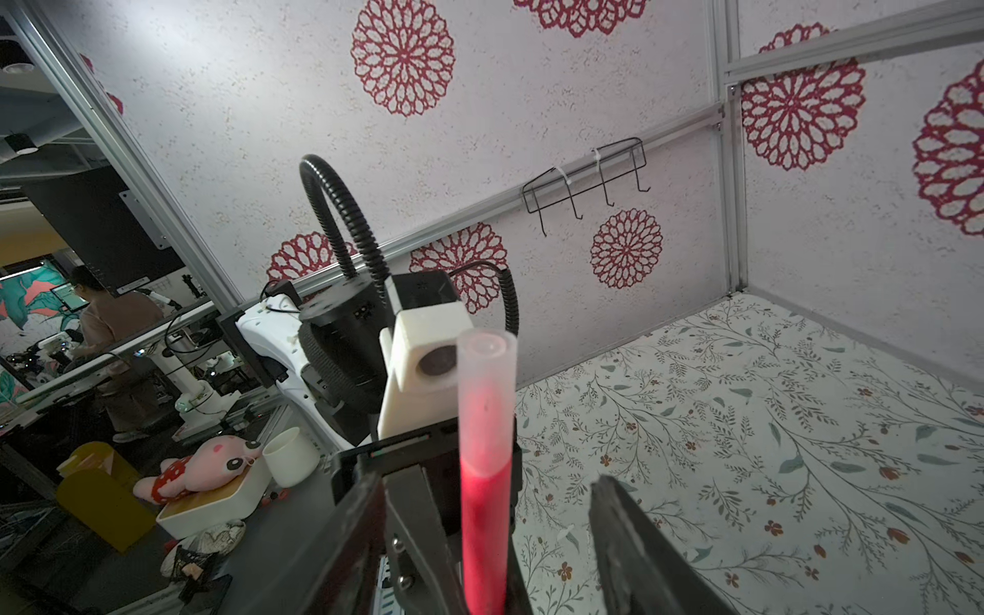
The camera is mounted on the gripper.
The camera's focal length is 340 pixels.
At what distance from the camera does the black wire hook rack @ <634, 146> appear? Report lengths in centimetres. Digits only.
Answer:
65.9
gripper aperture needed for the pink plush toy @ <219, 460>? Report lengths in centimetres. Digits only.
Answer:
7.0
